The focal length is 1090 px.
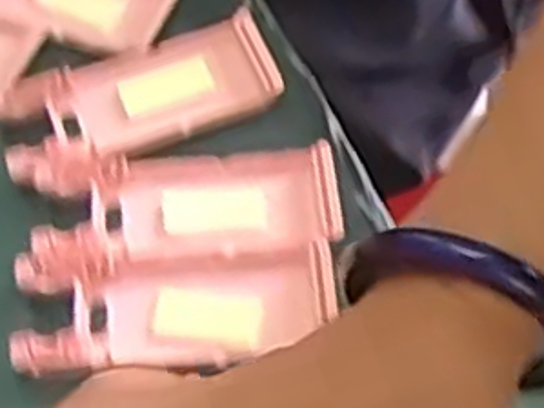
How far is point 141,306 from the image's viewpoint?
1.199ft

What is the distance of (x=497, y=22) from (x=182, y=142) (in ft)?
1.11

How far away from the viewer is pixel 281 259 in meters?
0.38

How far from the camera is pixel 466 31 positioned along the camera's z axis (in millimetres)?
659

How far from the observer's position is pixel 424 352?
281 millimetres

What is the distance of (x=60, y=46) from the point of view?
426mm

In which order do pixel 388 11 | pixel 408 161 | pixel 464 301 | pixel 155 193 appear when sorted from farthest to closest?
1. pixel 408 161
2. pixel 388 11
3. pixel 155 193
4. pixel 464 301

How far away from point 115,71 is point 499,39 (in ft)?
1.15

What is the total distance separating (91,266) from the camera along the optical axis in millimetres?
369

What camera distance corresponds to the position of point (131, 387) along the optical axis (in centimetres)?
29.4

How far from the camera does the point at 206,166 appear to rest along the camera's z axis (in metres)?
0.40

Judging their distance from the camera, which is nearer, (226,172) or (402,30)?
(226,172)

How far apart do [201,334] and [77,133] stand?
10.1 cm

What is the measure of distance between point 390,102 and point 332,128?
0.26 meters

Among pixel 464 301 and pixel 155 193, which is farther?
pixel 155 193

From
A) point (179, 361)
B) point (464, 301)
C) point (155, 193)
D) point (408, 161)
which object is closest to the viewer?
point (464, 301)

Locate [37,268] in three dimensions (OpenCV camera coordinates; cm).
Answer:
(-7.9, 2.2, 36.6)

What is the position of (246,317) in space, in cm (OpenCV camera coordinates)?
(-0.8, 3.8, 36.3)

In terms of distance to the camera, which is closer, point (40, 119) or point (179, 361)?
point (179, 361)

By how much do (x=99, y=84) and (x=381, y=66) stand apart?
0.839 feet

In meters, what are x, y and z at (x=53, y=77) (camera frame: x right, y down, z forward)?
(-0.082, -0.047, 0.406)

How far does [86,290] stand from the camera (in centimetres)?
36.8
